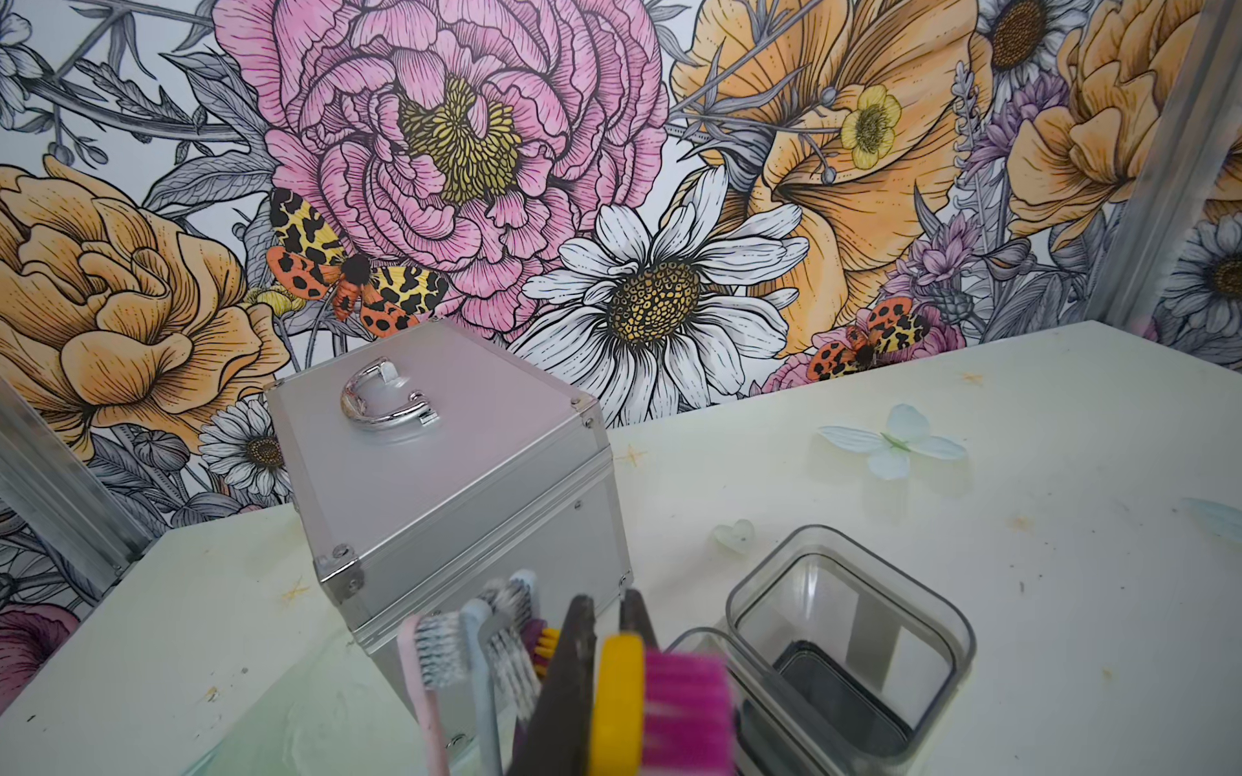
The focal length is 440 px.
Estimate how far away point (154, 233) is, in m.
0.37
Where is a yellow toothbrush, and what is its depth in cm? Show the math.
Pixel: (619, 698)
Opposite edges: (595, 704), (731, 704)
Span in the image = 731 - 595 = 136 px
Actual span ~ 2.1 cm
Distance = focal length * actual span / span in the image = 440 * 2.1 / 136 = 6.8 cm
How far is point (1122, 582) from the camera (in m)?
0.28
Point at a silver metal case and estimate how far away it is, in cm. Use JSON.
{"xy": [443, 469], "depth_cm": 23.1}
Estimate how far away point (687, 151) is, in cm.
40.2
